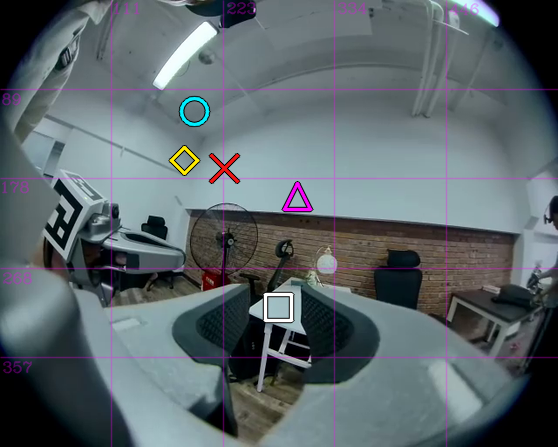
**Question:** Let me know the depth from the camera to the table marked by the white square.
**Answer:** The table marked by the white square sits about 2.3 feet away.

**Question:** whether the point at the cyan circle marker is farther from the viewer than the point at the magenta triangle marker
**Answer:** Yes.

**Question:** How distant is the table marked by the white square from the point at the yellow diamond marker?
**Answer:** Straight line: 10.2 feet.

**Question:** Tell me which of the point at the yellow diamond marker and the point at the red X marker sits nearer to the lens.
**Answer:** The point at the red X marker, I think.

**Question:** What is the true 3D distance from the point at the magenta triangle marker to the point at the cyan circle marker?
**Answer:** I'd say 8.3 feet.

